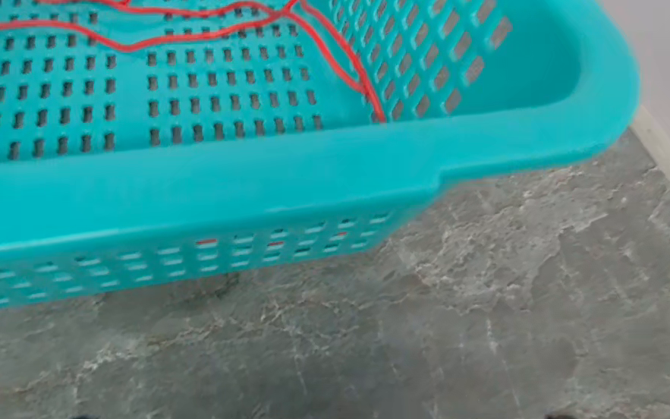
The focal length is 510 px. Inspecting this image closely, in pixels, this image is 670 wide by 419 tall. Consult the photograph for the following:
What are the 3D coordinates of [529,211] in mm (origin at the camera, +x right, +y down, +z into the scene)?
(84, 0, 225)

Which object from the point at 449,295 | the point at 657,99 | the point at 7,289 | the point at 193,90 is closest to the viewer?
the point at 7,289

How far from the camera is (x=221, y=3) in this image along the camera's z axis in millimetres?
259

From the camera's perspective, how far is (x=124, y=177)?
0.084 metres

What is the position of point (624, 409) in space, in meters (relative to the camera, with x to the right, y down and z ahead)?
(0.100, 0.064, 0.188)

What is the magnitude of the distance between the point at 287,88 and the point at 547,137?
0.507 ft

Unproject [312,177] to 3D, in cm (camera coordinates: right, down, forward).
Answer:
(-0.4, -0.6, 8.9)

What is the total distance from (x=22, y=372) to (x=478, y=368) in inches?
5.94

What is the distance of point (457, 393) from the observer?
7.16 inches

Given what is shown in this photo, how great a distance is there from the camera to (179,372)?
17.2 cm

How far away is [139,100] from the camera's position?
22.1 centimetres

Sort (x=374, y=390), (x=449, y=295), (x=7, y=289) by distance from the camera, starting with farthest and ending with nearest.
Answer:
(x=449, y=295) → (x=374, y=390) → (x=7, y=289)

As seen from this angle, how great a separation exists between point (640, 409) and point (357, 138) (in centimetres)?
15.8

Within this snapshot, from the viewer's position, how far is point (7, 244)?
76 mm

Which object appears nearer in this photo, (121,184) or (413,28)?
(121,184)

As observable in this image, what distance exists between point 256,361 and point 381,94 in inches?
4.23

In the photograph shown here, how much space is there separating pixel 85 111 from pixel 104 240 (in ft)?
0.526

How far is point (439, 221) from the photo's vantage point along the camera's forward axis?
0.709ft

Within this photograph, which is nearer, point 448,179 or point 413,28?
point 448,179

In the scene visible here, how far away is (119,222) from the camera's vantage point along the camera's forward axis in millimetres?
81

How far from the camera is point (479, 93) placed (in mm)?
154

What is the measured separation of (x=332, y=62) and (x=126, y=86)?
96 mm

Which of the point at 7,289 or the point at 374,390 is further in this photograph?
the point at 374,390
